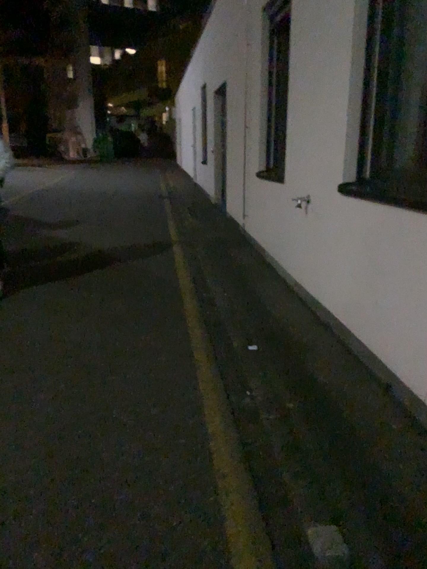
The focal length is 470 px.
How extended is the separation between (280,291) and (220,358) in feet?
4.28

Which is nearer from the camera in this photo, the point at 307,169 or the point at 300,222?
the point at 307,169

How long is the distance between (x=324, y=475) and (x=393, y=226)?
129cm

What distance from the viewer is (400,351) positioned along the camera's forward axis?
8.03ft

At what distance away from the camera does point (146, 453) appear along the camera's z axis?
2.13 m

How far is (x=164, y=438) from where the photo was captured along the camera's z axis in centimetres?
225

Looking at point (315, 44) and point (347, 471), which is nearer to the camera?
point (347, 471)

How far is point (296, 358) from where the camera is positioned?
2990 millimetres

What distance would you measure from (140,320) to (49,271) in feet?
5.24

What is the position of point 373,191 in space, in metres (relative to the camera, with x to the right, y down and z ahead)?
(0.91, -0.49, 2.64)

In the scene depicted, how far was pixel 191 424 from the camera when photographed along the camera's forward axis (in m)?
2.36

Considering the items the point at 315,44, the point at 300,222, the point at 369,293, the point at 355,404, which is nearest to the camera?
the point at 355,404

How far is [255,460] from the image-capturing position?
6.90 feet

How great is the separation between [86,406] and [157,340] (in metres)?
0.91

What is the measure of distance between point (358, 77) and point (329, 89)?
1.25 ft

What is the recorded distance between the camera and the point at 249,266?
492 cm

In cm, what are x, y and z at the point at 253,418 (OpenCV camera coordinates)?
(21, 72, 242)

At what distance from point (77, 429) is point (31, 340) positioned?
1182 millimetres

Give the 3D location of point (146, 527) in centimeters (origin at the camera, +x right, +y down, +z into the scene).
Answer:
(-24, 92, 174)

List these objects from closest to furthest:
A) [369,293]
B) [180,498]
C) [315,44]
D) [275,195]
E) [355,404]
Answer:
[180,498] → [355,404] → [369,293] → [315,44] → [275,195]

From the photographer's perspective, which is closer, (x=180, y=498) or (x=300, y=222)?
(x=180, y=498)

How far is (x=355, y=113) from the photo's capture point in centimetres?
296

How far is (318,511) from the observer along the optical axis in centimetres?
179
